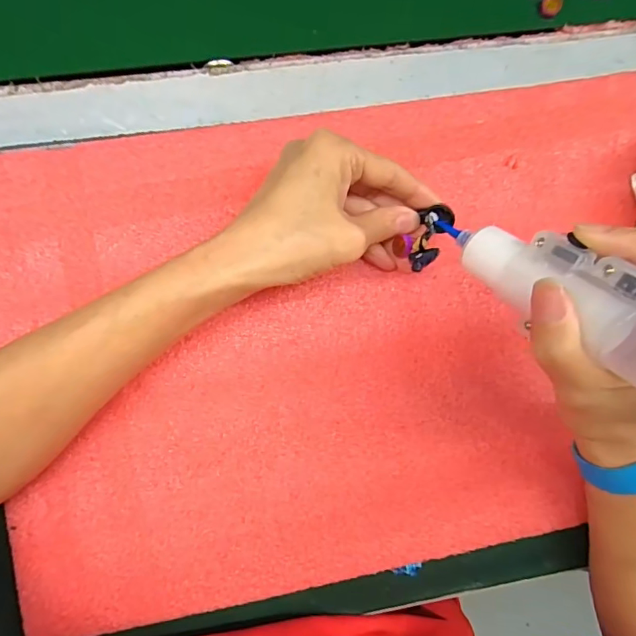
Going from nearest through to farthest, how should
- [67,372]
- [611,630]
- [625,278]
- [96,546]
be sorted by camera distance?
1. [625,278]
2. [67,372]
3. [96,546]
4. [611,630]

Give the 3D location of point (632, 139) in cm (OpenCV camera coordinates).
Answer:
(19.2, -10.7, 31.1)

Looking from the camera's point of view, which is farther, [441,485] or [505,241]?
[441,485]

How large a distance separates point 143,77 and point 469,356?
0.827ft

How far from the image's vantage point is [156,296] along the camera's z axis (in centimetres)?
21.0

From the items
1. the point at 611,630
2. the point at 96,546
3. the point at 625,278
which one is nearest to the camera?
the point at 625,278

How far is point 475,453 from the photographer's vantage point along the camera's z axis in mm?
280

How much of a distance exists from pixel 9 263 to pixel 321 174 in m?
0.176

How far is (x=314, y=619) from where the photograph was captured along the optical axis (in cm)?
26.5

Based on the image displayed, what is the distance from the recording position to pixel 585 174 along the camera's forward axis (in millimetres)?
306

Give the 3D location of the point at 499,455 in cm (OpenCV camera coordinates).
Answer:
(10.7, 8.3, 28.1)

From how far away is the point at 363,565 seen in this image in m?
0.263

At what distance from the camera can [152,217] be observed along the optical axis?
0.889 feet

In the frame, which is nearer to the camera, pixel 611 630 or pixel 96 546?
pixel 96 546

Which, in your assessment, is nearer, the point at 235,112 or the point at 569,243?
the point at 569,243

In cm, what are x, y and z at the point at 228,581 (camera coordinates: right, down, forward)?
(-5.0, 14.8, 25.3)

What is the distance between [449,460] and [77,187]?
262 millimetres

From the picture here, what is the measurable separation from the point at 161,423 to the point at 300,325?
0.096m

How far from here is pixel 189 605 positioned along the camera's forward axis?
24.9 centimetres

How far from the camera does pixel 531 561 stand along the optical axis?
0.290m

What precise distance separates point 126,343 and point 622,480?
246 millimetres

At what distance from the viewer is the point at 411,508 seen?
0.888 ft

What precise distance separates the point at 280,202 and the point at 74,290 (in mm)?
131
